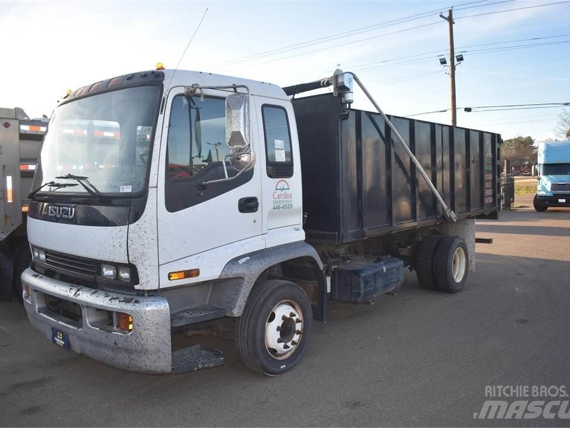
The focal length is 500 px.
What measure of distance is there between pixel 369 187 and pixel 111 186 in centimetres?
332

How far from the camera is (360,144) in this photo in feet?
19.9

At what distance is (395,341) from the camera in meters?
5.82

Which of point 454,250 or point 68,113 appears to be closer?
point 68,113

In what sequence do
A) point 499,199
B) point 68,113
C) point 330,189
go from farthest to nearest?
point 499,199
point 330,189
point 68,113

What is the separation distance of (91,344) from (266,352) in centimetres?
154

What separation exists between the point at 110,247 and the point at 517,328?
16.3ft

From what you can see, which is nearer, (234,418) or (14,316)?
(234,418)

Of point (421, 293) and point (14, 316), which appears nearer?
point (14, 316)

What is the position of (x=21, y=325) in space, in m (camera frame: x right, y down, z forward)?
(-3.49, 1.47, 6.62)

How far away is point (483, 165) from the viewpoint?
9697mm

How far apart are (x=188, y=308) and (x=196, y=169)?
118 centimetres

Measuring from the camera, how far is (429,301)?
7760 mm

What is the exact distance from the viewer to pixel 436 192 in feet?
24.8

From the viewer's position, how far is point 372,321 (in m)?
6.73

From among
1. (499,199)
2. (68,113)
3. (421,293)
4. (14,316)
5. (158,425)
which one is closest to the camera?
(158,425)

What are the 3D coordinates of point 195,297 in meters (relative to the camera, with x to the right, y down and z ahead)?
(-0.77, 0.72, 4.31)

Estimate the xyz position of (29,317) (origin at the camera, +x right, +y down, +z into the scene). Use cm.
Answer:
(-250, 101, 488)

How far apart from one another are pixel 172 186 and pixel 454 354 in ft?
11.4

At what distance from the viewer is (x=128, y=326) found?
3868mm

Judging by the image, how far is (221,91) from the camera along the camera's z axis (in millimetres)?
4400

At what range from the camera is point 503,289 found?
8422 millimetres

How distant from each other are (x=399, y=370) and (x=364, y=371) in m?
0.34
